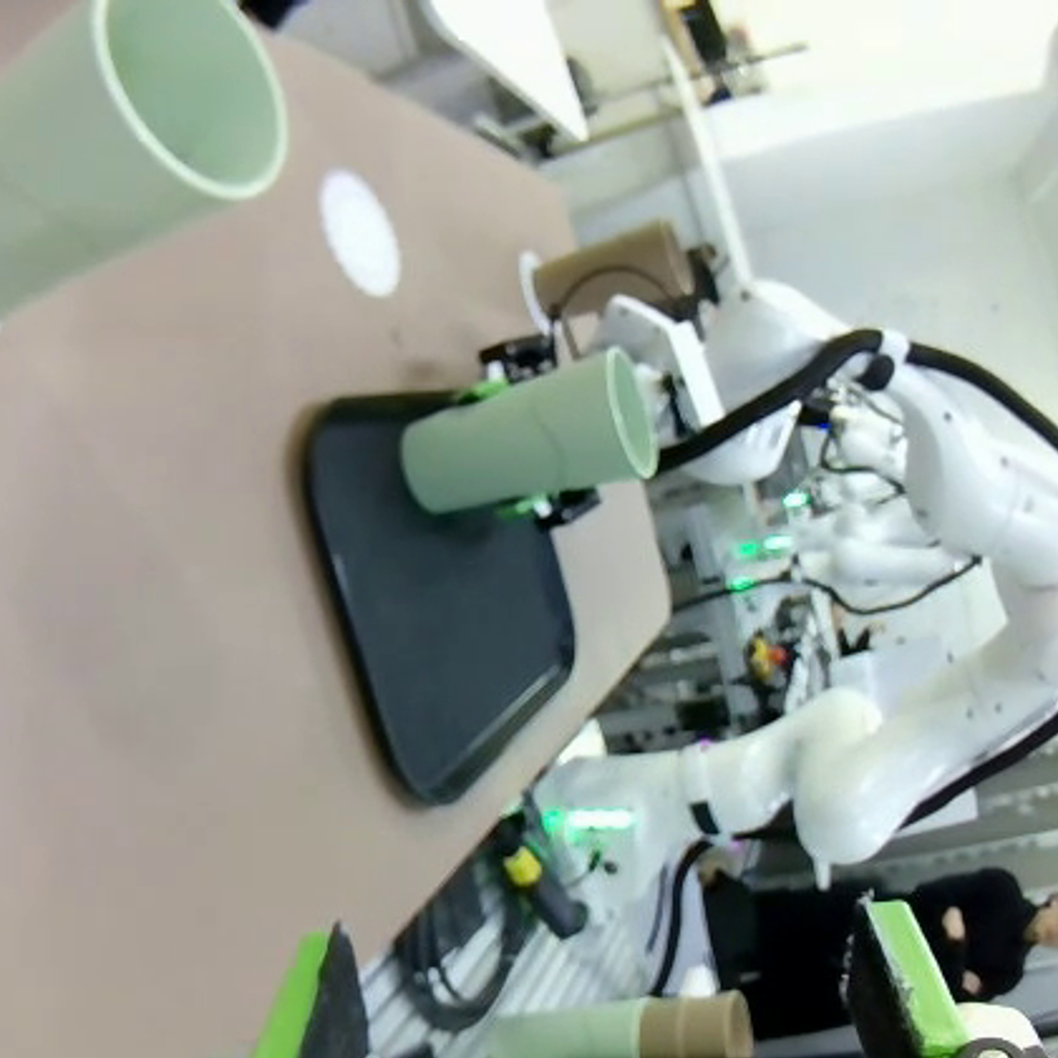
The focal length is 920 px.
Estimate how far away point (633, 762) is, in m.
1.11
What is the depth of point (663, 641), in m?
2.86
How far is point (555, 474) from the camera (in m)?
0.59
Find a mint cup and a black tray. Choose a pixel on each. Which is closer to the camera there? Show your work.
Mint cup: pixel (570, 429), depth ≈ 56.3 cm
Black tray: pixel (452, 605), depth ≈ 65.1 cm
Compare the depths: 56.3 < 65.1
Closer to the camera: mint cup
